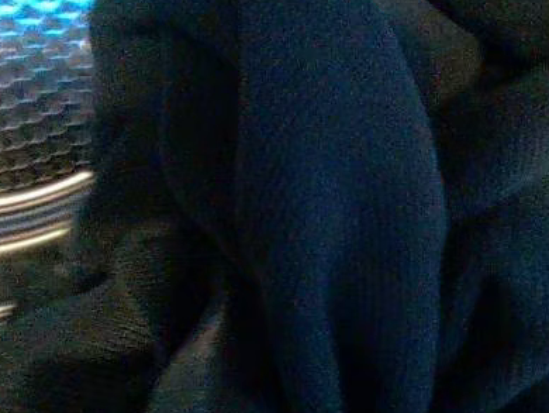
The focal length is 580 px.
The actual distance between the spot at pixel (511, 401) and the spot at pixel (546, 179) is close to 1 in.
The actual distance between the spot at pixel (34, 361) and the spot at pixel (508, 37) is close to 3 in.
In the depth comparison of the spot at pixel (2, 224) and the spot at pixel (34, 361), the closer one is the spot at pixel (34, 361).
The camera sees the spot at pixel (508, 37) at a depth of 3 in.
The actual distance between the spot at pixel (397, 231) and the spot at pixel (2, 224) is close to 15 in.
